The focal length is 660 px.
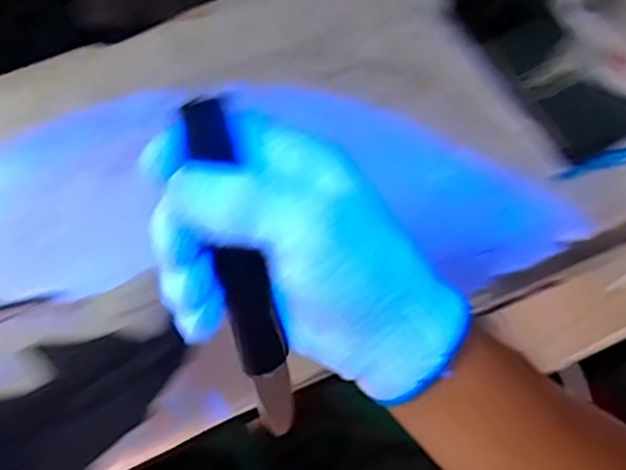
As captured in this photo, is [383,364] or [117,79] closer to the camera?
[383,364]

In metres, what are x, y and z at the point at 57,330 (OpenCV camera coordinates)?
(-0.116, 0.044, 0.300)

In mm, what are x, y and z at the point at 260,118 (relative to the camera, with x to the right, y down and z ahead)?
(-24, -54, 305)

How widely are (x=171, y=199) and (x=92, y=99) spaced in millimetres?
253

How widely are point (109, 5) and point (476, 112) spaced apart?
28.8 centimetres

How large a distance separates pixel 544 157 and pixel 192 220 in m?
0.30

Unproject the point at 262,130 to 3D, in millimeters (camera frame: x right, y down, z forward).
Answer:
(-23, -48, 304)

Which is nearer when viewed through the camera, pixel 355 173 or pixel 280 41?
pixel 355 173

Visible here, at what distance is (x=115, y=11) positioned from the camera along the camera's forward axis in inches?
19.82

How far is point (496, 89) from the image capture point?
493 millimetres

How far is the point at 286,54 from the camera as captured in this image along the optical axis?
1.580 feet

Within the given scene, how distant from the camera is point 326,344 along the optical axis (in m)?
0.30

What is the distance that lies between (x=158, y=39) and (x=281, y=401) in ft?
0.99

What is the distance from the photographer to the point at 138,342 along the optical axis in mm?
328

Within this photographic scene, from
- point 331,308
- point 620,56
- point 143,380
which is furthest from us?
point 620,56

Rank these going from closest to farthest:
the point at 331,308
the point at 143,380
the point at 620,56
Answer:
the point at 331,308, the point at 143,380, the point at 620,56

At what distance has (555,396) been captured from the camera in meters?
0.33

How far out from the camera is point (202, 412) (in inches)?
16.13

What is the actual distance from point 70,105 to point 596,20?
387 millimetres

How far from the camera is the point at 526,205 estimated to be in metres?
0.47

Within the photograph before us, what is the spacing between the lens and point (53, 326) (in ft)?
0.99

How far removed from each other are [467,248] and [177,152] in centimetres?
25.5

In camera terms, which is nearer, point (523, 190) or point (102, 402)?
point (102, 402)
